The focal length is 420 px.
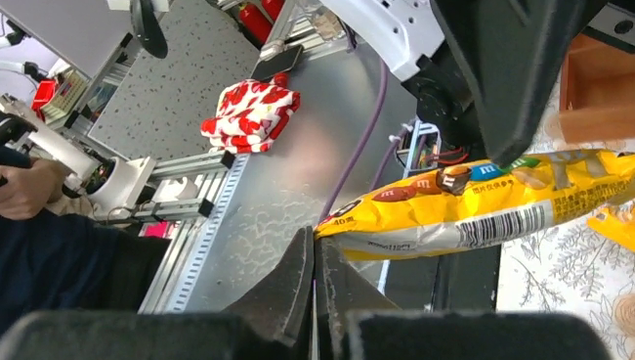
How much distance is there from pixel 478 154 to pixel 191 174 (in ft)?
1.969

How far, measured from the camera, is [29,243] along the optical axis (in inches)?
34.24

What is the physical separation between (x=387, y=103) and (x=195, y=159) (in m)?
0.426

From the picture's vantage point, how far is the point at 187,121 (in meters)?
2.289

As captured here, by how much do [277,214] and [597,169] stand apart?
53.9 centimetres

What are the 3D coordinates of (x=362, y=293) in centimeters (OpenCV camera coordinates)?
(0.9, 2.3, 8.5)

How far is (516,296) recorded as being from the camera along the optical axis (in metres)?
0.397

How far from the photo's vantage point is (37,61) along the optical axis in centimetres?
251.3

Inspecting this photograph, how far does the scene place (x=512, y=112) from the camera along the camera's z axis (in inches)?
4.20

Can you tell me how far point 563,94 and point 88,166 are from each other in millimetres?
878

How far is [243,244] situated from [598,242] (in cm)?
47.3

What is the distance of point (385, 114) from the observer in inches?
25.26

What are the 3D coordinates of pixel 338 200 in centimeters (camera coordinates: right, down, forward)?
(3.0, 2.8, 60.3)

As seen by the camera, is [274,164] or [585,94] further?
[274,164]

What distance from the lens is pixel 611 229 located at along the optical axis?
367 millimetres

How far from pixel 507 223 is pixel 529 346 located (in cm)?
11.9

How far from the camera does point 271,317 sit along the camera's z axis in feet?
0.238

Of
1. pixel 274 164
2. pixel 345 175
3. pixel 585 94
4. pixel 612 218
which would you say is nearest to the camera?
pixel 612 218

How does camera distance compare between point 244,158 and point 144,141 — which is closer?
point 244,158

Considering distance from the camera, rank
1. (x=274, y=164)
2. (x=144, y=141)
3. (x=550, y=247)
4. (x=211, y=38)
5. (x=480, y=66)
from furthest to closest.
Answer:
(x=211, y=38), (x=144, y=141), (x=274, y=164), (x=550, y=247), (x=480, y=66)

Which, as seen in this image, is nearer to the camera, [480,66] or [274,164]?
[480,66]

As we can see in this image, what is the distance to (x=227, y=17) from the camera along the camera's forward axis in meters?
2.614

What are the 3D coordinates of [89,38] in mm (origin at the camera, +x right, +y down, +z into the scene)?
(-1096, -678, 2018)
